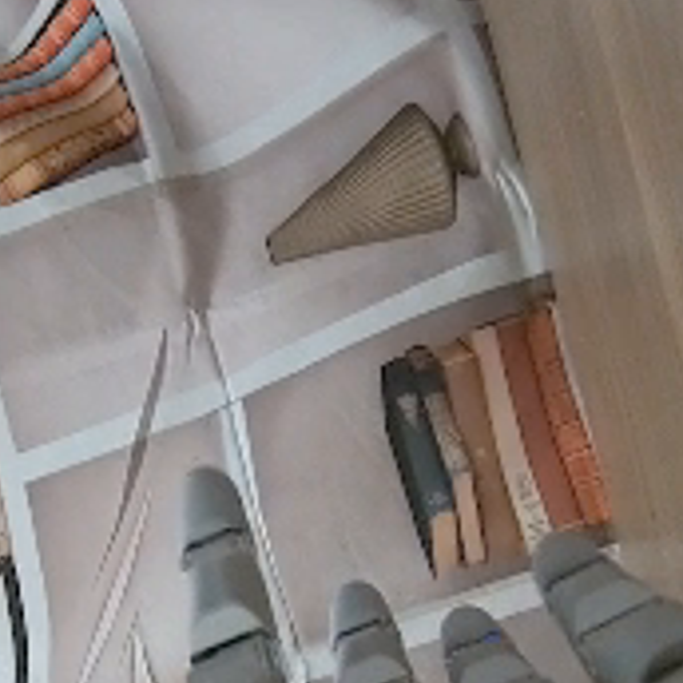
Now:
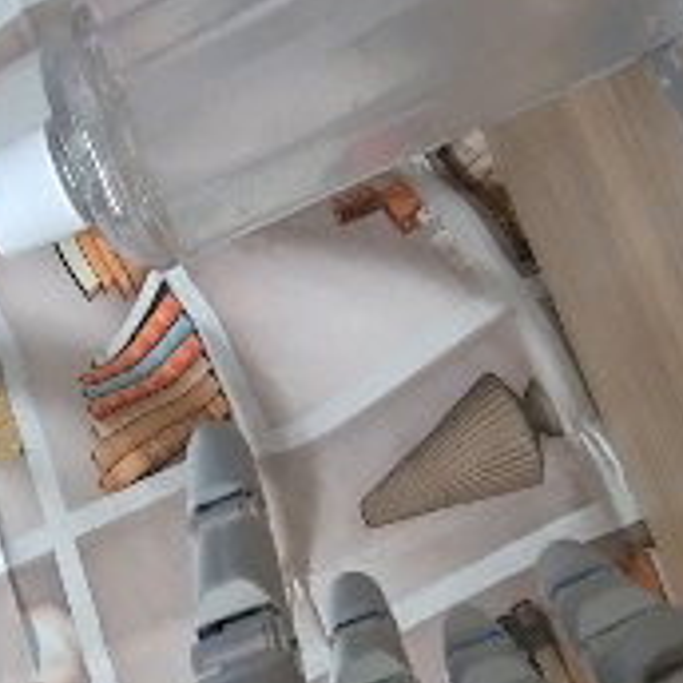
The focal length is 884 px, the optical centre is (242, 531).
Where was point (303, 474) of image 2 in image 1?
[212, 201]
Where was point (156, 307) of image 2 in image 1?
[64, 3]
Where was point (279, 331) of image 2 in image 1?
[196, 40]
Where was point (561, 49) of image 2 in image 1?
out of view
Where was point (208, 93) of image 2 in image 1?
out of view
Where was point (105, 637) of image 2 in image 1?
out of view
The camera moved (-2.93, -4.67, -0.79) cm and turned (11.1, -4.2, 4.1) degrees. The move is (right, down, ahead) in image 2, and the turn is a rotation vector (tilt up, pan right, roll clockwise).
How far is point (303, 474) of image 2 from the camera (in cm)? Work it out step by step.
In image 1: (212, 201)
Lens distortion: small, but non-square pixels can throw off triangulation
Depth ≈ 61.9 cm
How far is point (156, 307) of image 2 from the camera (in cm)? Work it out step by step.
In image 1: (64, 3)
Lens distortion: small, but non-square pixels can throw off triangulation
Depth ≈ 70.1 cm
